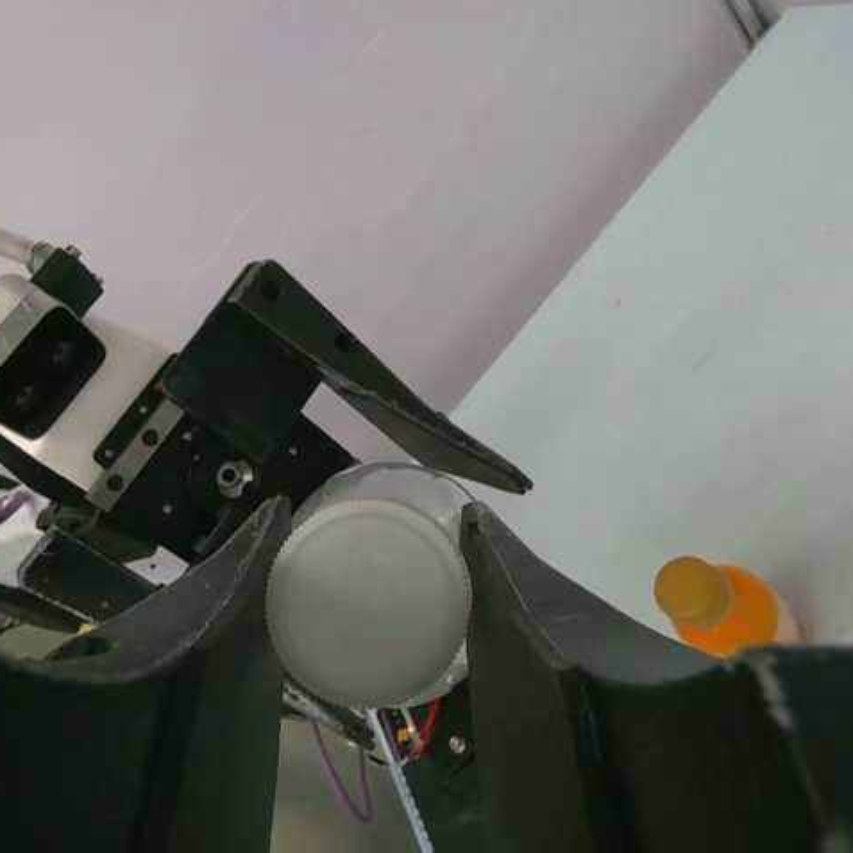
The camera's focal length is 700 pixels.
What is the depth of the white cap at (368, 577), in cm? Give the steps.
Actual span ≈ 3.0 cm
Edges: (368, 501), (368, 707)
Span in the image = 707 - 501 = 206 px
Distance from the camera = focal length · actual span / span in the image = 700 · 3.0 / 206 = 10.2 cm
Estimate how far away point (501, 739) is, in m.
0.090
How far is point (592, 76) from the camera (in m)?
0.792
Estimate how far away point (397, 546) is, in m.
0.104
